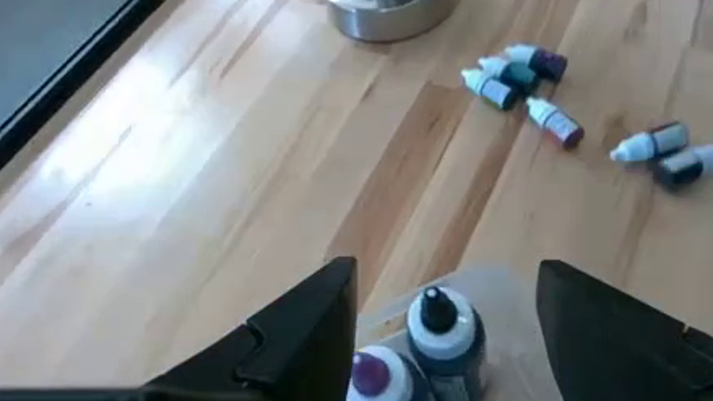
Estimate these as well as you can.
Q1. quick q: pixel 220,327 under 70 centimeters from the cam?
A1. yes

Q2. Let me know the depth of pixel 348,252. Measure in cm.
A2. 35.6 centimeters

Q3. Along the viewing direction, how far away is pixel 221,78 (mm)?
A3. 481 millimeters

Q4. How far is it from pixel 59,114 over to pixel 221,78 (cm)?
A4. 15.5 centimeters

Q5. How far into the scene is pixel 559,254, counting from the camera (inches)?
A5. 12.5 inches

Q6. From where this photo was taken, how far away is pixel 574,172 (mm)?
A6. 346 millimeters

